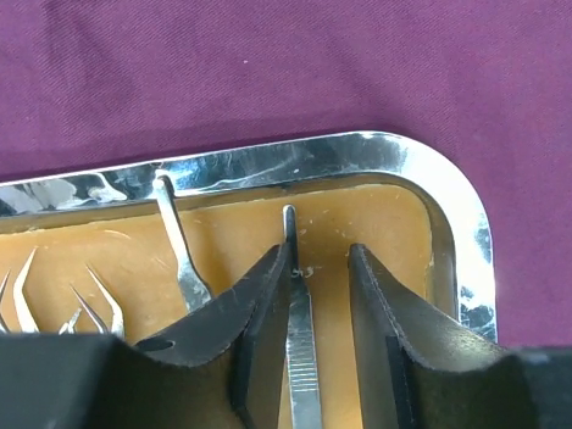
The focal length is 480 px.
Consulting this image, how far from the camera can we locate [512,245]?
0.494ft

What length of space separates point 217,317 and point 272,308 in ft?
0.058

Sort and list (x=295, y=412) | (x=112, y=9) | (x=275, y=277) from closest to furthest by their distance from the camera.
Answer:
(x=275, y=277) < (x=112, y=9) < (x=295, y=412)

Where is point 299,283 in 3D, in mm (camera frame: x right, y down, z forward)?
(5, 22, 154)

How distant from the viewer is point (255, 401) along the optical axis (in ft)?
0.272

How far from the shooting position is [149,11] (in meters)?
0.136

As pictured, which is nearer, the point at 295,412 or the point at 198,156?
the point at 198,156

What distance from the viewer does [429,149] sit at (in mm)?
133

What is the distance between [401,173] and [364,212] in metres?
0.019

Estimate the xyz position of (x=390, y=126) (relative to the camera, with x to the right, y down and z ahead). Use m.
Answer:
(0.032, -0.027, 0.141)

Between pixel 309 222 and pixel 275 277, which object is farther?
pixel 309 222

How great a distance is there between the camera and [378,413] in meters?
0.078

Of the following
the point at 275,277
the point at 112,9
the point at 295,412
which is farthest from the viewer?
the point at 295,412

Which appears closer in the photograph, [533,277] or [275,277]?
[275,277]

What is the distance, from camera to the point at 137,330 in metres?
0.162

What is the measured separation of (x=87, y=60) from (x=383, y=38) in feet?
0.280

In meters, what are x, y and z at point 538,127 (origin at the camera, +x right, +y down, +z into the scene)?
(0.077, -0.027, 0.139)

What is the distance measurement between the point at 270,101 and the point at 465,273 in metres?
0.078

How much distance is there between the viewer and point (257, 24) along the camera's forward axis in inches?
5.33

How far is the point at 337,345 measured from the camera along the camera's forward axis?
16.2 centimetres

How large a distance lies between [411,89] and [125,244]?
10.0 cm

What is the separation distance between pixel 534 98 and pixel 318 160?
0.068 meters

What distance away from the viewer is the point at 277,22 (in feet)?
0.442
